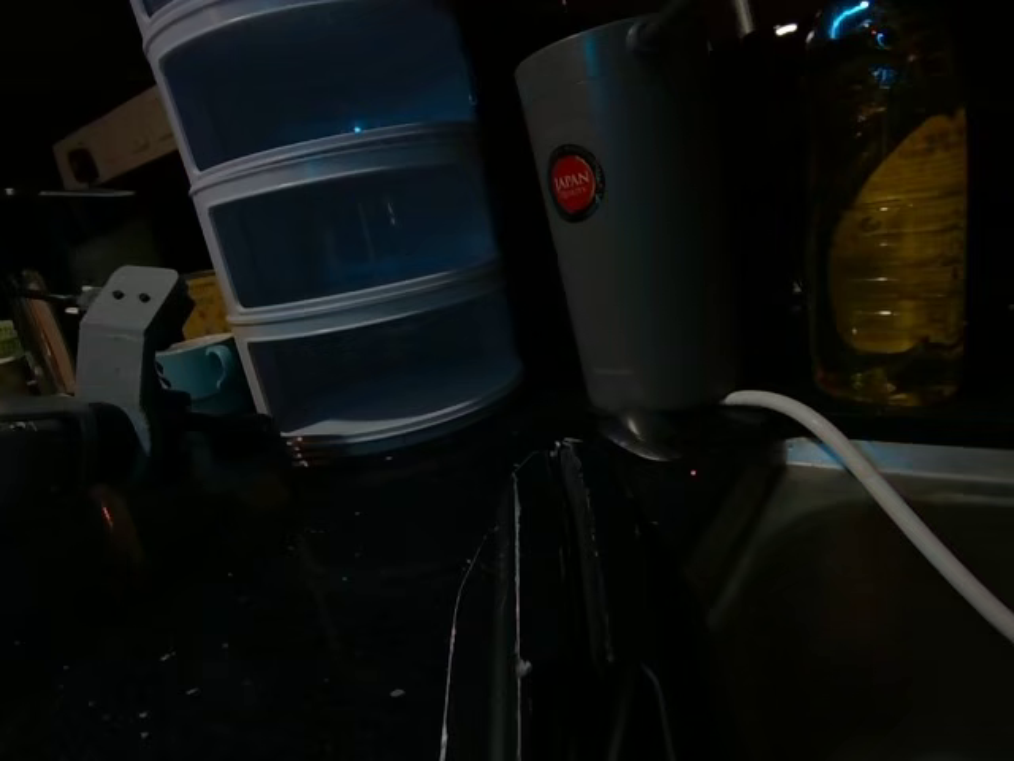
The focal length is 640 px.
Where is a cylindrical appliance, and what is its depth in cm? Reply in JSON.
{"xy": [618, 118], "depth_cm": 37.3}
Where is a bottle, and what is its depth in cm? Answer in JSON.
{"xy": [889, 151], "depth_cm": 35.9}
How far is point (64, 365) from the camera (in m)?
0.684
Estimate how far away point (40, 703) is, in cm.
24.9
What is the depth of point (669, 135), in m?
0.374
